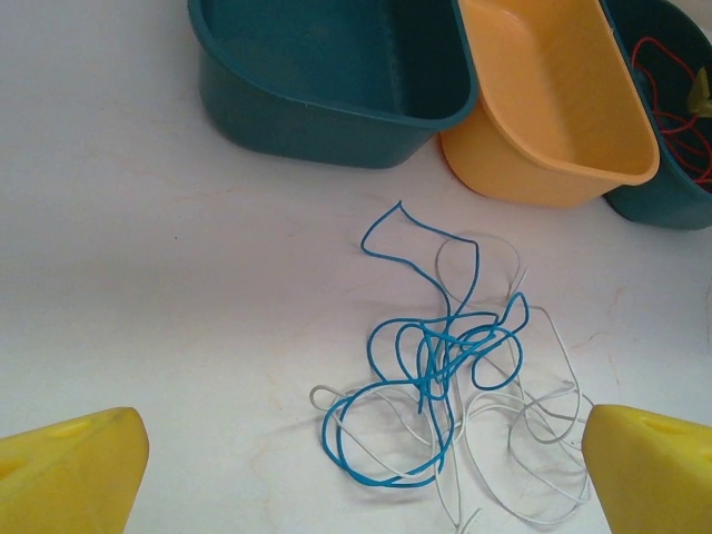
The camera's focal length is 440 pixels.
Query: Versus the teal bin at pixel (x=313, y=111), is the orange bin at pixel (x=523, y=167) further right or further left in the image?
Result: right
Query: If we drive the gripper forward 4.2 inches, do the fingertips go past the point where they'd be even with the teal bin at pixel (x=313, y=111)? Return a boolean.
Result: false
